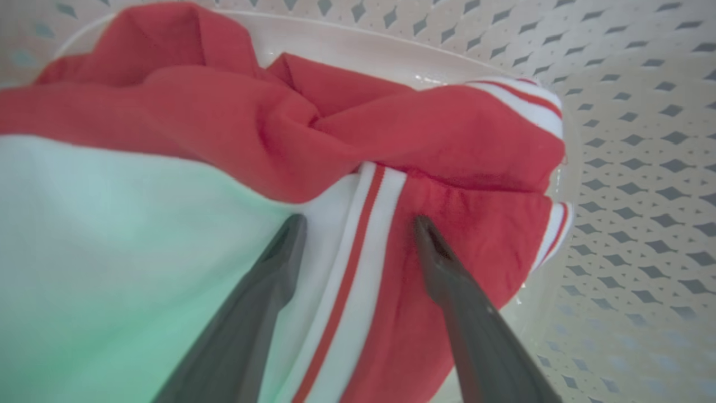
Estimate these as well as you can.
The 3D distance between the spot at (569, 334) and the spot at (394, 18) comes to 0.18 m.
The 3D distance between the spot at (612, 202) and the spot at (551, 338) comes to 0.08 m.
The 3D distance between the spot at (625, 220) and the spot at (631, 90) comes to 0.06 m.
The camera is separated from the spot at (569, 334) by 0.14 m.
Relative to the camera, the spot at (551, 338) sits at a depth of 0.15 m.
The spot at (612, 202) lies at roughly 0.13 m from the camera.
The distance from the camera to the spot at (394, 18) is 0.11 m.
